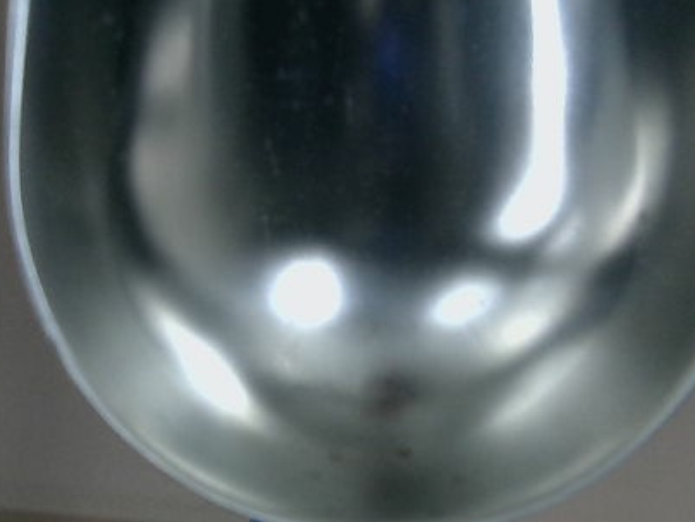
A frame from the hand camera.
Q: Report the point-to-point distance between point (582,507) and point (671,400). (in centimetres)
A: 41.6
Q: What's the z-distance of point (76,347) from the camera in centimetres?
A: 11.8
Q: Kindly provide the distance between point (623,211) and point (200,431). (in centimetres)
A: 7.5
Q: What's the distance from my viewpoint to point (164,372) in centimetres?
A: 11.9
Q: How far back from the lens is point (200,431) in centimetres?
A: 11.6
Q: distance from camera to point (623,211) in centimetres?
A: 12.9
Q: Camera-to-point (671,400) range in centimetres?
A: 12.5
